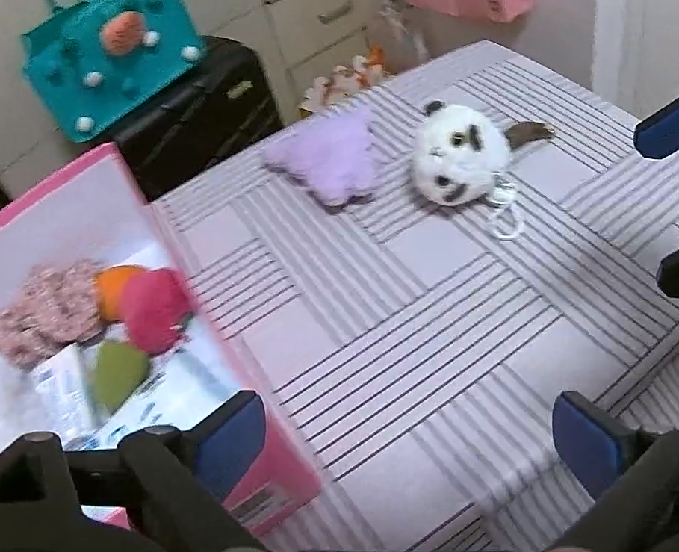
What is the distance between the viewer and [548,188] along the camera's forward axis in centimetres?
41.8

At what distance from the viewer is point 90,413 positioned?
1.149ft

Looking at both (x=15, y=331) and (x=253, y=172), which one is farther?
(x=253, y=172)

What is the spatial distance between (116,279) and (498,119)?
359mm

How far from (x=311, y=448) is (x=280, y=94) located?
115.1cm

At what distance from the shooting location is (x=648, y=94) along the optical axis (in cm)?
105.0

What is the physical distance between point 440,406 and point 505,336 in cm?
6.3

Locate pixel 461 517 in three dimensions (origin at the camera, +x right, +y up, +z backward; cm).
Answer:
(6.4, -13.2, -27.9)

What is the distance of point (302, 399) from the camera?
349mm

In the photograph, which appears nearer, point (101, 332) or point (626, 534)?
point (626, 534)

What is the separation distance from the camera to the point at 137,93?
2.988 ft

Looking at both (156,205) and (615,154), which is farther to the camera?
(156,205)

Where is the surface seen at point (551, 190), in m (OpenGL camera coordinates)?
(0.167, 0.068, -0.415)

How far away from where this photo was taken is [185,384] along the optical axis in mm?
353

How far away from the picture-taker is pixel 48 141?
1017mm

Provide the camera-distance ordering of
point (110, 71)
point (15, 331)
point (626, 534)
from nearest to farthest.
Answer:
point (626, 534)
point (15, 331)
point (110, 71)

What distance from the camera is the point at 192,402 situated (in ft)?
1.126

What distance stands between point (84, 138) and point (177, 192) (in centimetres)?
50.5

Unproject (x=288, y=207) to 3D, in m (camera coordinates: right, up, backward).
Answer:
(-0.043, 0.058, -0.468)

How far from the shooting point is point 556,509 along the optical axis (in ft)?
0.976

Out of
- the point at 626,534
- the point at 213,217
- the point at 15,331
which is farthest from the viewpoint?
the point at 213,217

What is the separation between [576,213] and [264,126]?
2.641 feet

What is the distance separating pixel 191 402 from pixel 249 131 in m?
0.812
